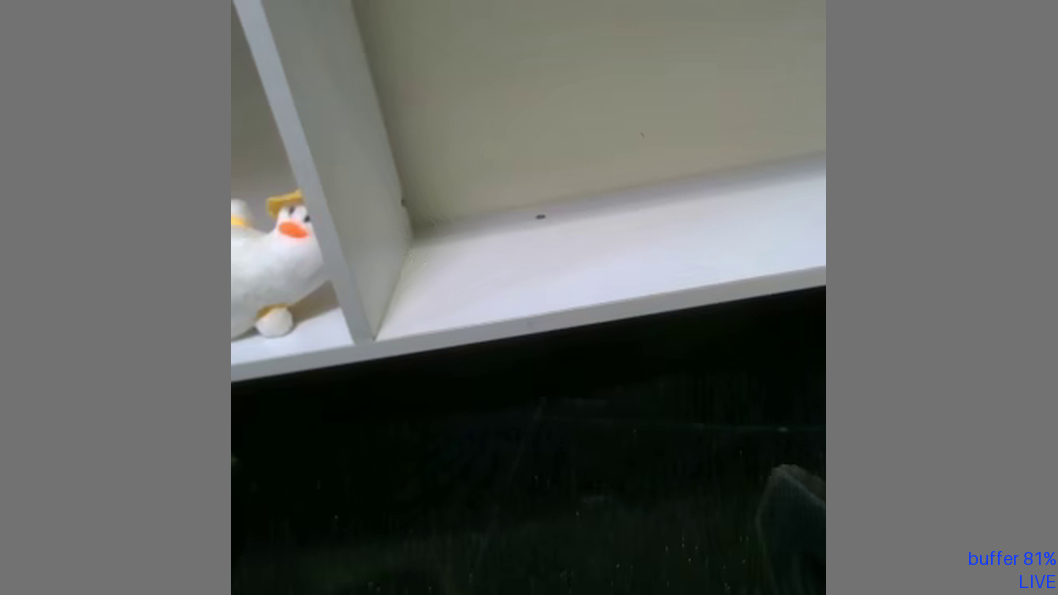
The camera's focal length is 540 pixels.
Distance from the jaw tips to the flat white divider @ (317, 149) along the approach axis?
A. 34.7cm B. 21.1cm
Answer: B. 21.1cm
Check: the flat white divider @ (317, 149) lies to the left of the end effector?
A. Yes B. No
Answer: A. Yes
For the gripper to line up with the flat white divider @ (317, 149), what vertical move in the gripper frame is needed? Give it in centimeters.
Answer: 1.1cm up
